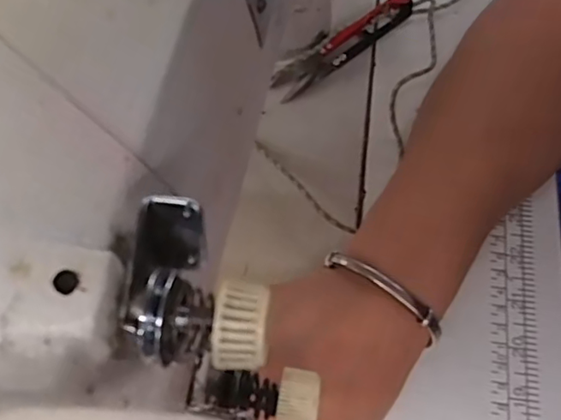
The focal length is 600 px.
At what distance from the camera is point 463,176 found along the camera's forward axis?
285mm

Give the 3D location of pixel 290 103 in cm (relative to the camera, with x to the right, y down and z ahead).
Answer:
(0.7, -6.8, 37.7)

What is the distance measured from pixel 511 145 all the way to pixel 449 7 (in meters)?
0.151

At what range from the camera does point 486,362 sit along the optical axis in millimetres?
305

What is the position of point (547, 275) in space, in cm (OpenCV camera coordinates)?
(14.5, 3.5, 32.4)

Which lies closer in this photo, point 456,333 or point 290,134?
point 456,333

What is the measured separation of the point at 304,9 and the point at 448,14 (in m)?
0.113

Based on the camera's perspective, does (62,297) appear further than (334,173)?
No

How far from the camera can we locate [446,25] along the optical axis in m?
0.407

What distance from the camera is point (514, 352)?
0.307 metres

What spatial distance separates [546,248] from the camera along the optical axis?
331 mm

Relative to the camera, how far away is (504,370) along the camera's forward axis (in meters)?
0.303

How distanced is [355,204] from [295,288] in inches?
3.85

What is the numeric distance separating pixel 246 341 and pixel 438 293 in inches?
7.27

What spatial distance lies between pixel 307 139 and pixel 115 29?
9.92 inches

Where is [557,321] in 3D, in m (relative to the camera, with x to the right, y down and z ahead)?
(0.146, 0.058, 0.314)

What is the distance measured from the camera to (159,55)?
0.122 m

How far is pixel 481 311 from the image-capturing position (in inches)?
12.47

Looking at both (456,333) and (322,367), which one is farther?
(456,333)

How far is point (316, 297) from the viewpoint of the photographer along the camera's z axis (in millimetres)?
257

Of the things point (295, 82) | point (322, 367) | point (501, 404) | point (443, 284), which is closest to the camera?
point (322, 367)

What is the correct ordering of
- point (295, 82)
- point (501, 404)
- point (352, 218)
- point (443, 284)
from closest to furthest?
point (443, 284), point (501, 404), point (352, 218), point (295, 82)
